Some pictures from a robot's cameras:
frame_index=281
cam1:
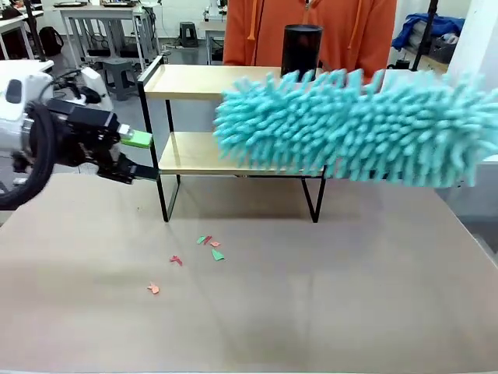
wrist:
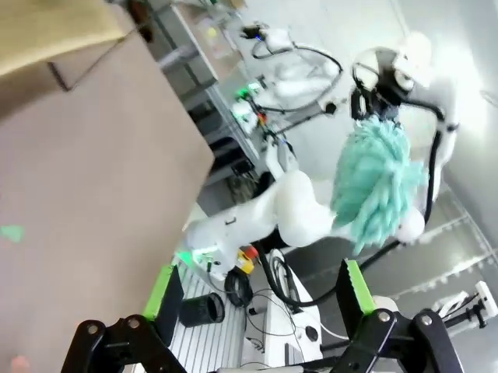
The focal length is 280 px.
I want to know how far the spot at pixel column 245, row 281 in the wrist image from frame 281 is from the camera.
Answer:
103.5 cm
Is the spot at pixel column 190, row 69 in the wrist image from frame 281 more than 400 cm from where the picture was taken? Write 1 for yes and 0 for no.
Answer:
0
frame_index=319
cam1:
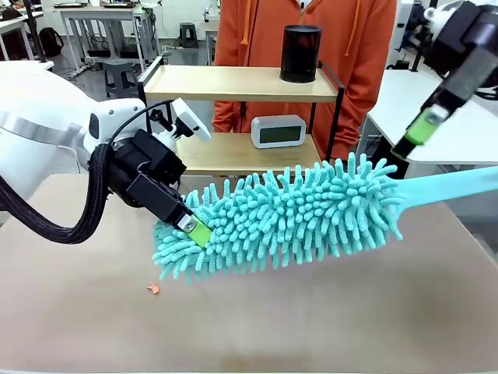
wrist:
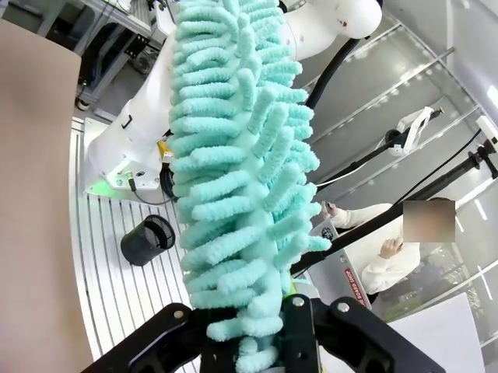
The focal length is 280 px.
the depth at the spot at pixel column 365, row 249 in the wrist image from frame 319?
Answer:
132.8 cm
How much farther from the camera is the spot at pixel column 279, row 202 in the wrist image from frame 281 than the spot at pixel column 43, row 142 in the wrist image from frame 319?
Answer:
29.1 cm
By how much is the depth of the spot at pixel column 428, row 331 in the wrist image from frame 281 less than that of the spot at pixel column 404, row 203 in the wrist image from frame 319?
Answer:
26.7 cm
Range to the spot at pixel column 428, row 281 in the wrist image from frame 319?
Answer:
182.6 cm
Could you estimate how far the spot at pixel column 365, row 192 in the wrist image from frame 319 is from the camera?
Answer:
215.0 cm
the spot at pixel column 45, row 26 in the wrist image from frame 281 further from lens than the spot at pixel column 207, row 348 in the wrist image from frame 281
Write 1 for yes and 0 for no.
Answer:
0
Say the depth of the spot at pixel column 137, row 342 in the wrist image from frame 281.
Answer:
8.2 cm
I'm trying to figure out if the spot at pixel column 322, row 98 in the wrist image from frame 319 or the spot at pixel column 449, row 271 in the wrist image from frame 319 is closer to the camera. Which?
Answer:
the spot at pixel column 449, row 271 in the wrist image from frame 319
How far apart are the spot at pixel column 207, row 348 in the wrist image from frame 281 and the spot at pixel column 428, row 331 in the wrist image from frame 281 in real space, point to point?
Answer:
75.0 cm
